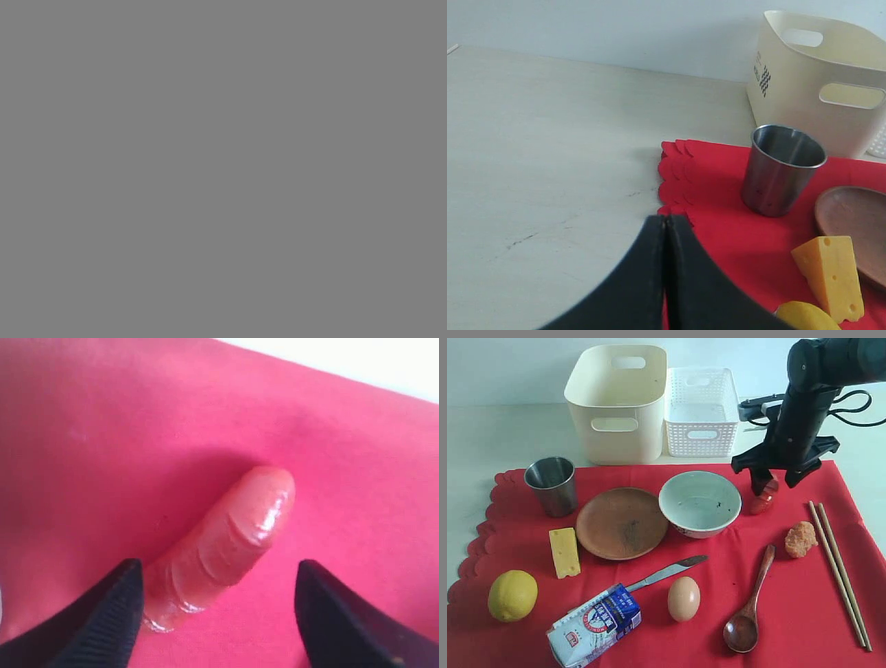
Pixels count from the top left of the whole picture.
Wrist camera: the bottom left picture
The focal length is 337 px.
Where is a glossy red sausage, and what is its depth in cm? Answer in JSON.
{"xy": [233, 537], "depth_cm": 11.8}
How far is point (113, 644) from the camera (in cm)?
8.9
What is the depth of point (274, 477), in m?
0.121
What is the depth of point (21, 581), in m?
0.146
